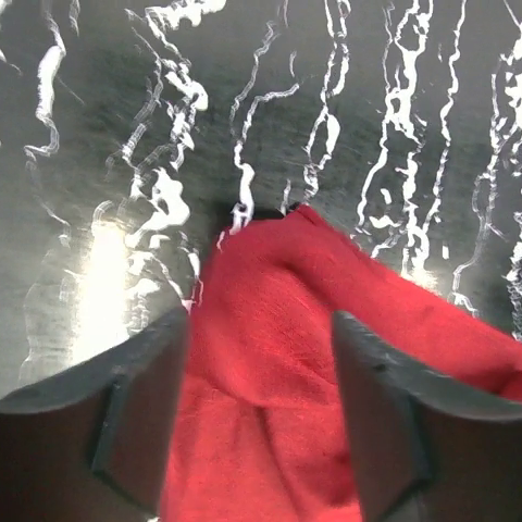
Would the gripper still be short of the cloth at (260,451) after advancing 0.03 meters in the direction it points?
no
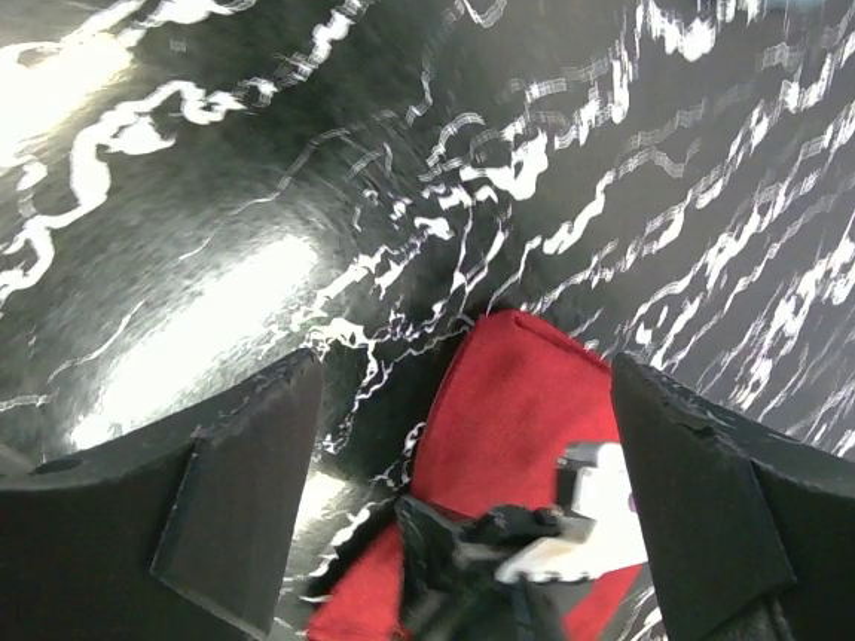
Would the gripper still be short of the cloth at (524,394) after advancing 0.19 meters in the direction it points?
no
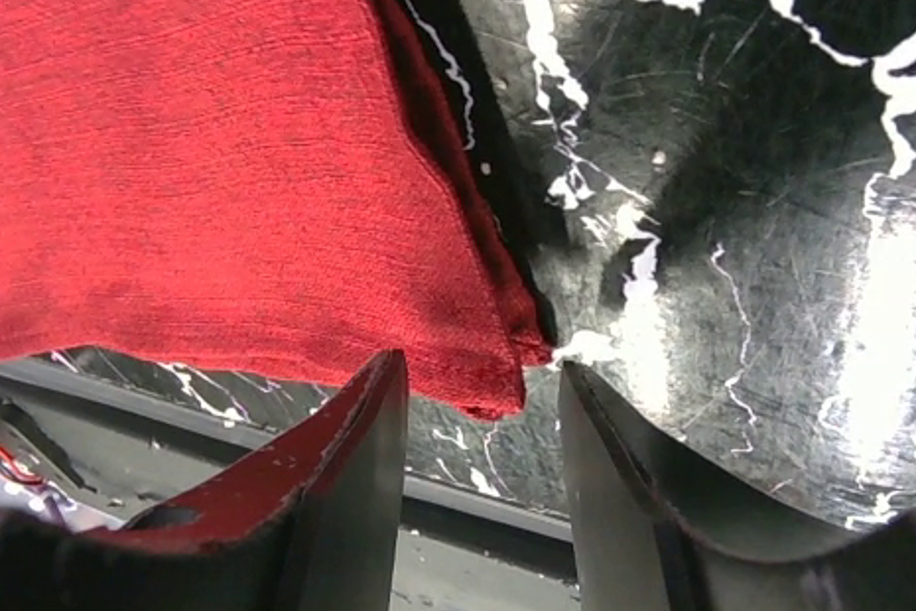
Would the gripper still be short of the cloth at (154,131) after advancing 0.06 meters in the direction it points?
no
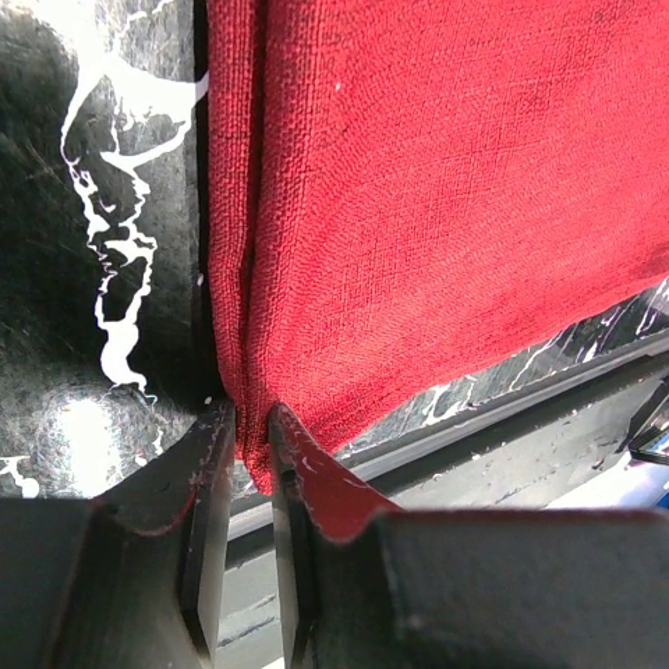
Would the gripper still be short of the cloth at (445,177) after advancing 0.02 meters in the direction it points?
yes
